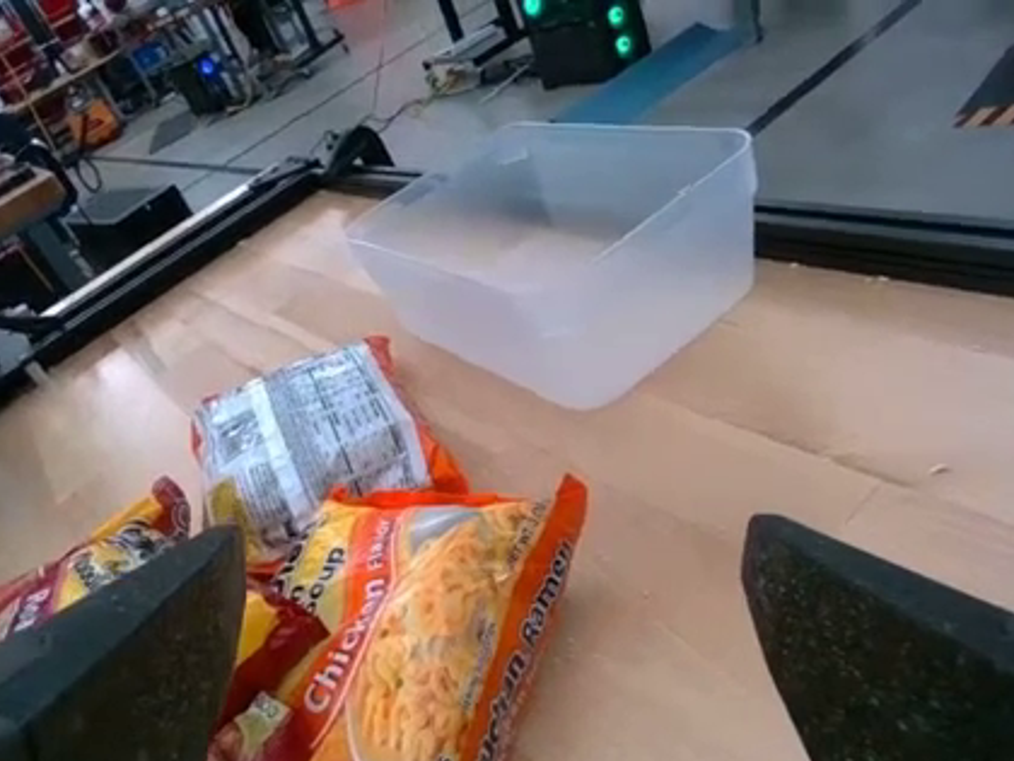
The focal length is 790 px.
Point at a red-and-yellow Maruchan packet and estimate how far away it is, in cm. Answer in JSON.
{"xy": [310, 433], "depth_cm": 33.7}
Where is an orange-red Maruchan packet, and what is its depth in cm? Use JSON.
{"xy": [428, 571], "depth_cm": 23.5}
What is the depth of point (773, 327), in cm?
32.5
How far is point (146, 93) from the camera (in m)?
5.805
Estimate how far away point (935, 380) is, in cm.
26.9
